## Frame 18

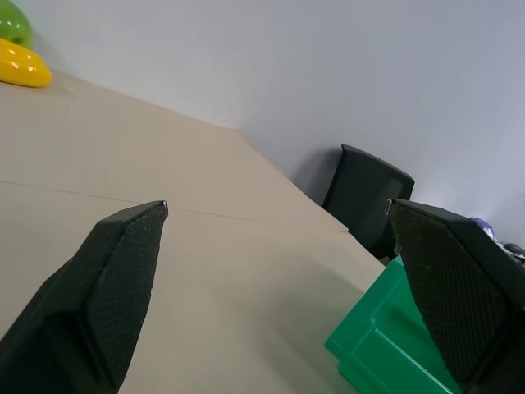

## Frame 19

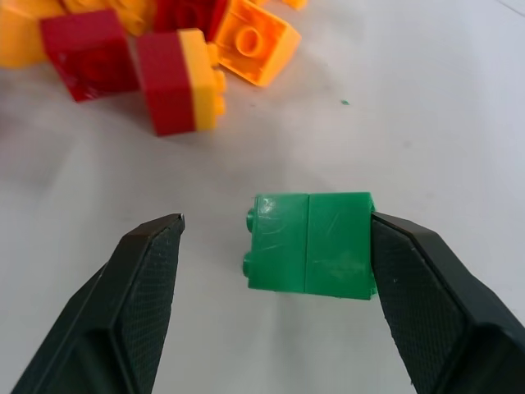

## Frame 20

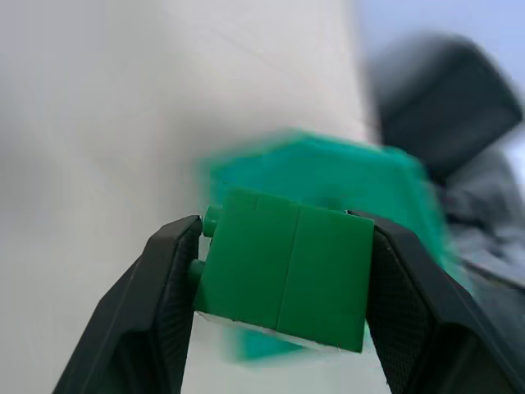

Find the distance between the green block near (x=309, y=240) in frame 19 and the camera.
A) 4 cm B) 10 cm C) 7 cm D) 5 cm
B
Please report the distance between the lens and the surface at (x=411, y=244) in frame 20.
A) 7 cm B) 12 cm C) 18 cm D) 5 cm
A
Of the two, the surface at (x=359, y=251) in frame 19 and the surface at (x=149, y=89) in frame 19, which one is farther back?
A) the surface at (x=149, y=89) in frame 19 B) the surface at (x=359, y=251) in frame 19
A
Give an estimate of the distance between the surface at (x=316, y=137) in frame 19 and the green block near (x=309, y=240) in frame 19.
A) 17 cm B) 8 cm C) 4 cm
B
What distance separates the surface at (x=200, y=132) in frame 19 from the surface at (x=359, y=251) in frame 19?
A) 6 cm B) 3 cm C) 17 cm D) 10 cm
D
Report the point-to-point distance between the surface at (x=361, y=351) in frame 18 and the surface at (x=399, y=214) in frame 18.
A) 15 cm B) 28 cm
A
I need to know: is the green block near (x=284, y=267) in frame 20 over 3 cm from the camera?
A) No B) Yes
B
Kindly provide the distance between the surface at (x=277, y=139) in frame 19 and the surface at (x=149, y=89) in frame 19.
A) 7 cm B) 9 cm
A
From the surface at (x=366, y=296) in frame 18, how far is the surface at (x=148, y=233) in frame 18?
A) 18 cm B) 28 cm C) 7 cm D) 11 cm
A
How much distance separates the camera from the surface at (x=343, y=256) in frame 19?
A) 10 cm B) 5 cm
A
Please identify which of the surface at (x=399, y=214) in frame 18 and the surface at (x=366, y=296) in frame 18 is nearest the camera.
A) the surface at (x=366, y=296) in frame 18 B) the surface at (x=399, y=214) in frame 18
B
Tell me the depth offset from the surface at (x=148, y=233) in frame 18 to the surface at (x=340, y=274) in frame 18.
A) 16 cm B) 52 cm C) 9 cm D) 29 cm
D
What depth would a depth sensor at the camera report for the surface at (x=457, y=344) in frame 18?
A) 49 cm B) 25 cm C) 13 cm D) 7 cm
D
